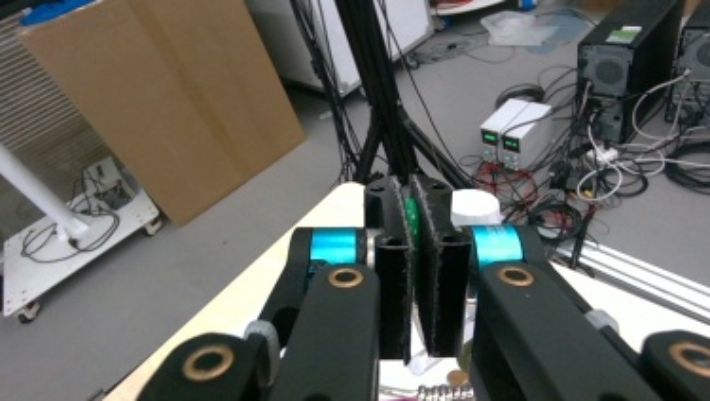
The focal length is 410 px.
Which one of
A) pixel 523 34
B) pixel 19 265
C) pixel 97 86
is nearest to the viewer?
pixel 97 86

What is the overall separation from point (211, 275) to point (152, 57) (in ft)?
2.67

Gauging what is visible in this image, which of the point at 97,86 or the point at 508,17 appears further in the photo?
the point at 508,17

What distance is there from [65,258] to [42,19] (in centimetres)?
95.2

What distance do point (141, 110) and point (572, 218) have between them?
4.968ft

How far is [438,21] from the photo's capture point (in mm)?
2471

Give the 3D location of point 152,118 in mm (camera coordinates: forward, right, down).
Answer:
(1555, -763, -311)

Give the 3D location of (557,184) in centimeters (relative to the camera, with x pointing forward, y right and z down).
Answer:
(129.1, 64.3, -5.1)

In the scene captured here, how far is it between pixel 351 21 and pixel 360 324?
1164 mm

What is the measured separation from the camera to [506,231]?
0.09m

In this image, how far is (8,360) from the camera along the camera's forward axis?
1.52m

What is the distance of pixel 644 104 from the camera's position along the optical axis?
1.35 meters

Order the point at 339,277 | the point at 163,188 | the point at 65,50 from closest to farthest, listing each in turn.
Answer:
the point at 339,277 < the point at 65,50 < the point at 163,188

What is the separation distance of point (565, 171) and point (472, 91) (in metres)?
0.75

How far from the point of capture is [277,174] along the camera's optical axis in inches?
73.95

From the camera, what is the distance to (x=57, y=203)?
1.74 m

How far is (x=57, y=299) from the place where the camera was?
5.559ft

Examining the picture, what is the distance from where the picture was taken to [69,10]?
4.323ft

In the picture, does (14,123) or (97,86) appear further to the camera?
(14,123)

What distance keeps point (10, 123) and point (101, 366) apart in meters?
1.18

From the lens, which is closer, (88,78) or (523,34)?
(88,78)

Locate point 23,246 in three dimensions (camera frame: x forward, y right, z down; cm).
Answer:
(190.6, -152.2, 21.3)

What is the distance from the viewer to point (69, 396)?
131.3 centimetres
